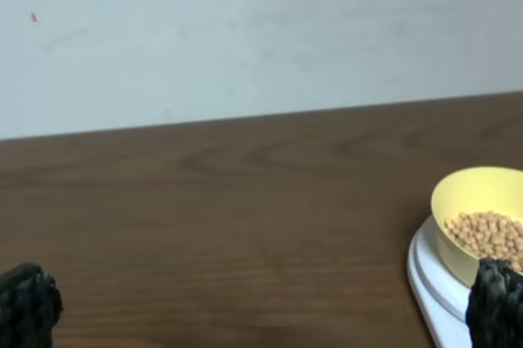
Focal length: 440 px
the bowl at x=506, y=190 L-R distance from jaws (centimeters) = right 20.7
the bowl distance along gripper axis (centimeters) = 25.0
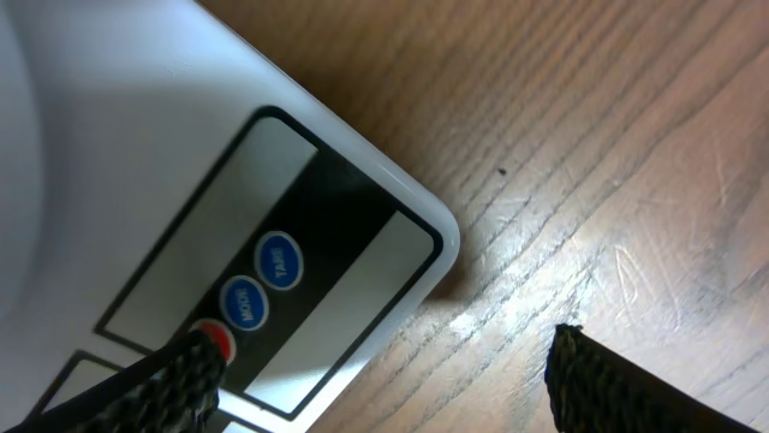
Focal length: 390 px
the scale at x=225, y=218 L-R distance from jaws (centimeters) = left 3.5
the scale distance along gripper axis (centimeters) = 0.7
